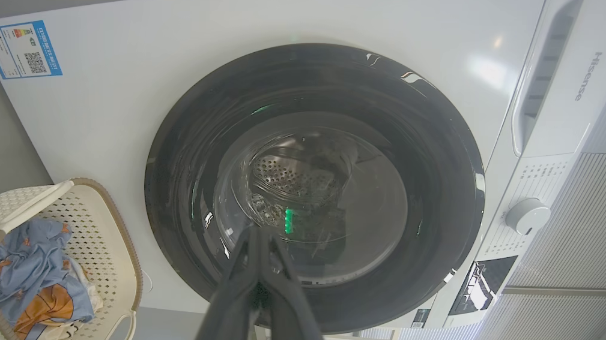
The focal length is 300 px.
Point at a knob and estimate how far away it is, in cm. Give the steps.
Position in the image: (527, 215)
Endpoints: (514, 229), (541, 202)
Size in pixels = sqrt((541 - 514)^2 + (229 - 202)^2) = 38 px
True size: about 5.0 cm
Depth = focal length * true size / size in pixels = 300 * 5.0 / 38 = 39.5 cm
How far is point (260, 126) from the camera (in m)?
0.40
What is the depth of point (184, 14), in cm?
33.3
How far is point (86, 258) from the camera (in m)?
0.54
